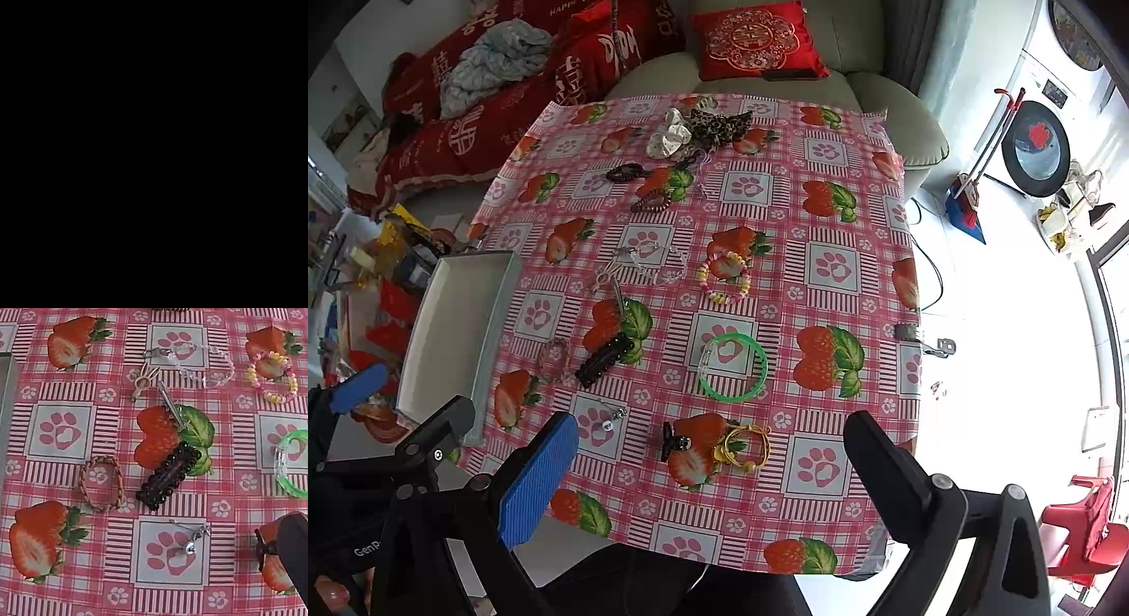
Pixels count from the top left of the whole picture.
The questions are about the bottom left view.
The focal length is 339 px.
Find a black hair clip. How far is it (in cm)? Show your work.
Position in the image: (168, 476)
Edges: (144, 504), (191, 446)
Span in the image = √((191 - 144)² + (504 - 446)²) = 75 px
Real span ≈ 7.8 cm
Depth = focal length × real span / span in the image = 339 × 7.8 / 75 = 35.3 cm
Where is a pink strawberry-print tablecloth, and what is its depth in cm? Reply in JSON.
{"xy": [240, 591], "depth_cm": 29.0}
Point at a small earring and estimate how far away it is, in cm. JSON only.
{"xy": [189, 546], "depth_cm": 30.5}
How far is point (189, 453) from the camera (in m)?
0.348
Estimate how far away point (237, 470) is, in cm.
34.2
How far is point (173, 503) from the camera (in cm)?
33.1
